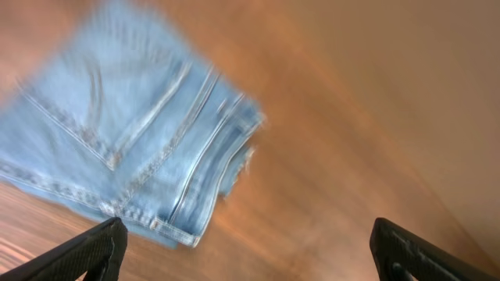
How far does the camera sit from the blue cloth located at <129, 125>? A rough figure will do.
29 centimeters
Relative to my gripper, is the blue cloth located at <129, 125> on the left or the right?
left
